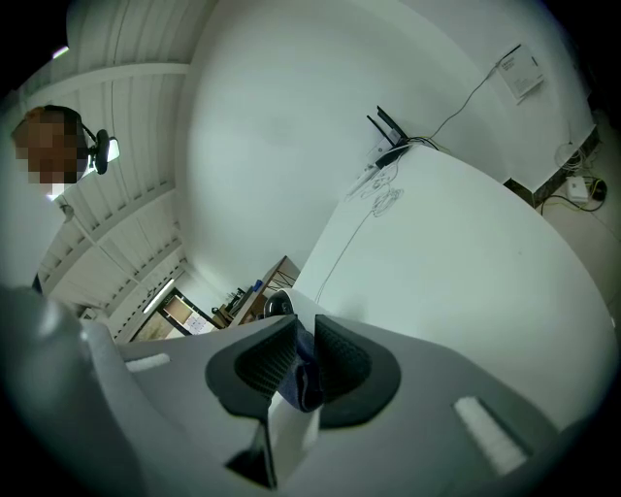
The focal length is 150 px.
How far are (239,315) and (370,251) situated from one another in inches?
62.65

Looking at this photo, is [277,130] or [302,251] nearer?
[277,130]

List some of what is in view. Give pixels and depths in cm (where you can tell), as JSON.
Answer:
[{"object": "router", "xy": [392, 146], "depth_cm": 51.5}, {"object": "cloth", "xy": [299, 374]}, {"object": "table", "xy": [467, 272]}]

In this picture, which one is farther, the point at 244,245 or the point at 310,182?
the point at 244,245

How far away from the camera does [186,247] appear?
286.4cm

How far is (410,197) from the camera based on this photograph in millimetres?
291

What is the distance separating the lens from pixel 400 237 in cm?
24.2

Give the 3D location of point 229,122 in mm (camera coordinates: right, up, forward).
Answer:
(-647, 993, 908)

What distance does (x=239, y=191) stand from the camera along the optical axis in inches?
52.44

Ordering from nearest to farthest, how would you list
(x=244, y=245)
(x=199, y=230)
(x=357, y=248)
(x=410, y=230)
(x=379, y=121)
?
(x=410, y=230) < (x=357, y=248) < (x=379, y=121) < (x=244, y=245) < (x=199, y=230)

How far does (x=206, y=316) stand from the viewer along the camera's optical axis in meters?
3.559

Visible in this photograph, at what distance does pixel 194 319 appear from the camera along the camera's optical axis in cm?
343.3

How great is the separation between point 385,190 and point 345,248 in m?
0.241

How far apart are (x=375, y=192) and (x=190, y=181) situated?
6.875 ft

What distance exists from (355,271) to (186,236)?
11.266ft

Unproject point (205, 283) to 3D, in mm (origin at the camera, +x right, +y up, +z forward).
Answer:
(-3097, -1194, 3788)

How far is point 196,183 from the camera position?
58.15 inches

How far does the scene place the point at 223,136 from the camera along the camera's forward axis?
100.1 cm
